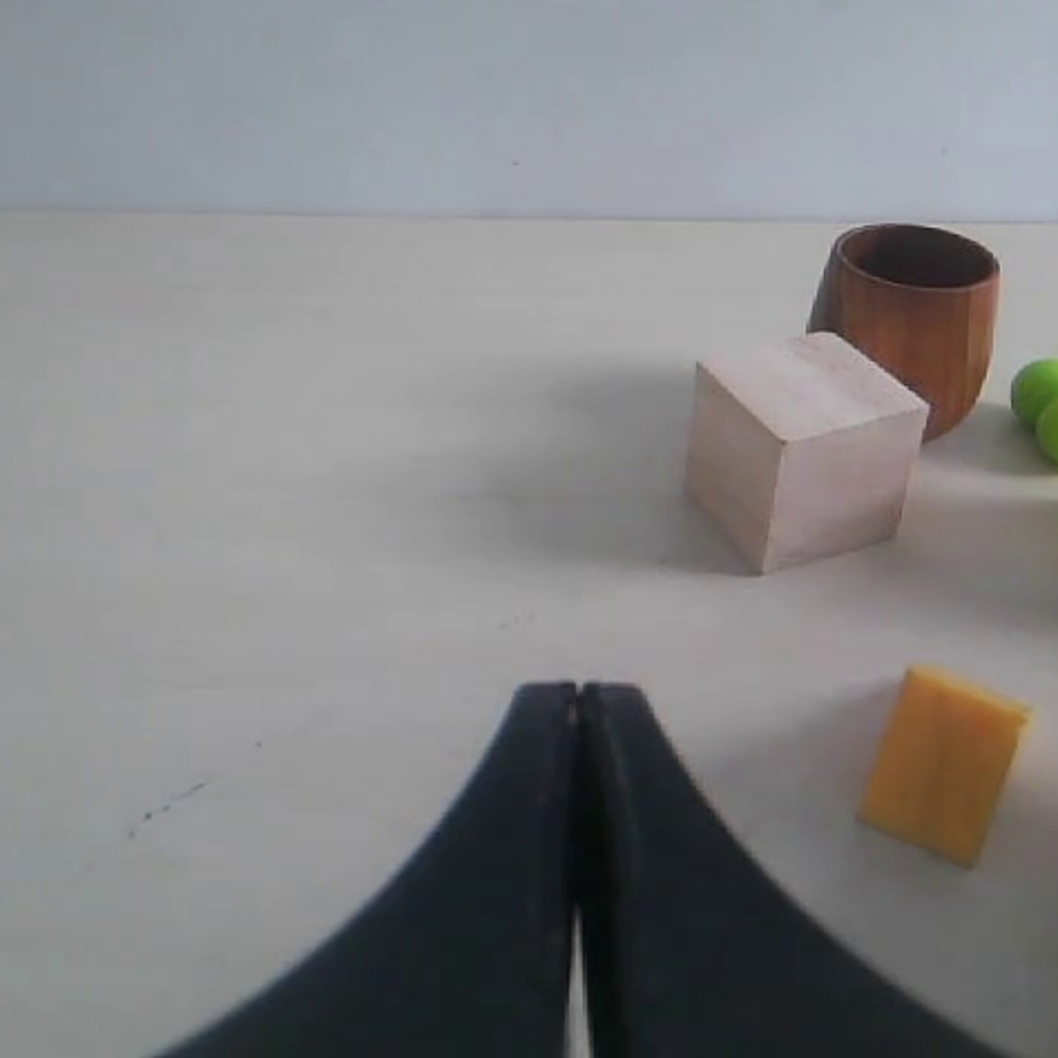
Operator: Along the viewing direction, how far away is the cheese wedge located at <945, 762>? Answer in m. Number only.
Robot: 0.300
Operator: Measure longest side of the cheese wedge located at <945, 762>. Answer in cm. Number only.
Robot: 4.8
